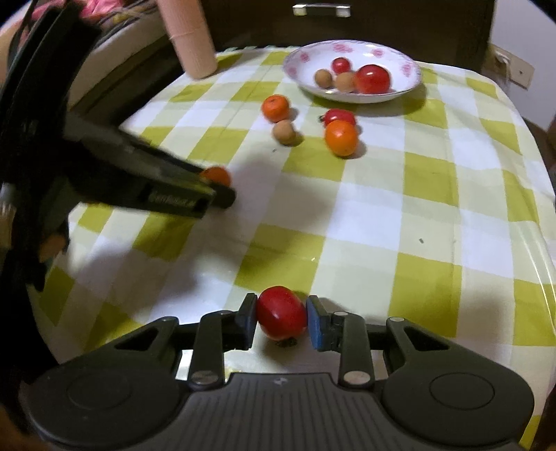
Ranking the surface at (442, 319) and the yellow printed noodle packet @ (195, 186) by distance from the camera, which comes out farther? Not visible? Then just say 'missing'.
missing

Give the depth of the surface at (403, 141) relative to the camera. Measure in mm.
Around 236 mm.

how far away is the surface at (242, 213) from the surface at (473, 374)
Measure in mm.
Somewhere around 203 mm.

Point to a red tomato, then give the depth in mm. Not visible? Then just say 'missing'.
(281, 312), 129 mm

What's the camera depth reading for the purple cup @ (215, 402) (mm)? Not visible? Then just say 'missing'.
missing

